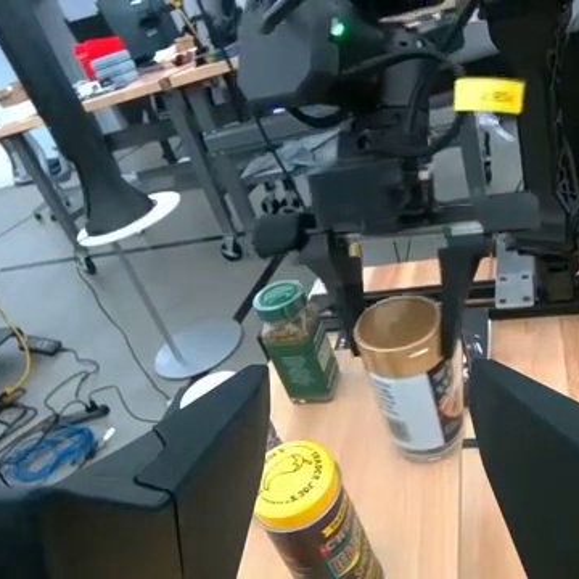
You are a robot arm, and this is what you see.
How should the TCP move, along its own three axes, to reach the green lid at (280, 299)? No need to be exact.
It's 5 centimeters left, 9 centimeters down and 30 centimeters forward in the gripper's frame.
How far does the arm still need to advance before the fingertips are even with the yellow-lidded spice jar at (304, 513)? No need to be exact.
It's 10 centimeters.
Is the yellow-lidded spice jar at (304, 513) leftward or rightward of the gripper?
My answer: left.
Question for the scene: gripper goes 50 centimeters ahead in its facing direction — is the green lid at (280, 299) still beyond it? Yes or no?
No
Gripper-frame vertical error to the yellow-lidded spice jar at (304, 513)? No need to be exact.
Shift 13 centimeters down.
